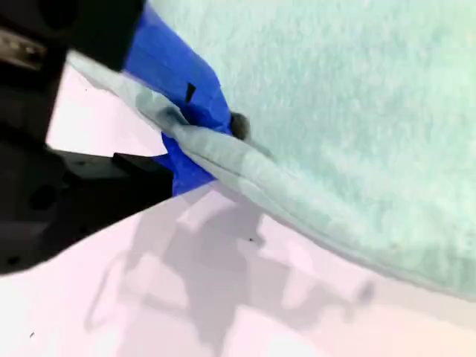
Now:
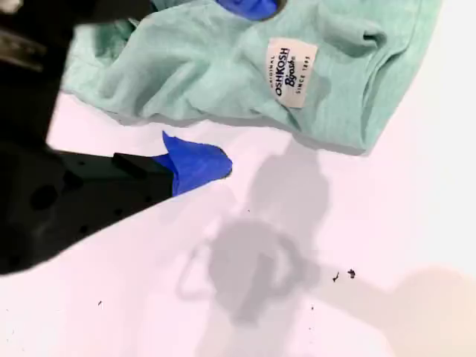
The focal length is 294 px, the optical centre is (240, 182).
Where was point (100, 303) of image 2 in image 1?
[32, 331]
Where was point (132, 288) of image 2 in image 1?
[77, 320]
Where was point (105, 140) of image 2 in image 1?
[88, 118]
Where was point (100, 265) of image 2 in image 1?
[44, 279]
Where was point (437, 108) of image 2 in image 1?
out of view
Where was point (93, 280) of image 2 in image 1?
[31, 298]
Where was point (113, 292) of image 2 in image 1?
[52, 320]
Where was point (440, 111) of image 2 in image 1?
out of view
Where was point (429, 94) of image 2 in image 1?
out of view
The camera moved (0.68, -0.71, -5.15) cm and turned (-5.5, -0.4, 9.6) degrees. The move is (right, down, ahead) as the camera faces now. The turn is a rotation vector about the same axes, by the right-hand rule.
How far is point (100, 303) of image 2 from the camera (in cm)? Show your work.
Same point in image 1: (32, 331)
Lens distortion: small
Without the rotation = (32, 331) rotated by (5.5, 0.4, -9.6) degrees = (69, 327)
Disparity in x = 69 - 100 = -31 px
Pixels from centre = 69 - 240 = -171 px
Depth = (focal length * move right - pixels from centre * move ahead) / disparity = (294 * 0.68 - (-171) * (-5.15)) / (-31) = (199.92 - 880.65) / (-31) = -680.73 / (-31) = 22.0 cm
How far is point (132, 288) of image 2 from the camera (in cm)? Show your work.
Same point in image 1: (77, 320)
Lens distortion: small
Without the rotation = (77, 320) rotated by (5.5, 0.4, -9.6) degrees = (108, 310)
Disparity in x = 108 - 132 = -24 px
Pixels from centre = 108 - 240 = -132 px
Depth = (focal length * move right - pixels from centre * move ahead) / disparity = (294 * 0.68 - (-132) * (-5.15)) / (-24) = (199.92 - 679.8) / (-24) = -479.88 / (-24) = 20.0 cm
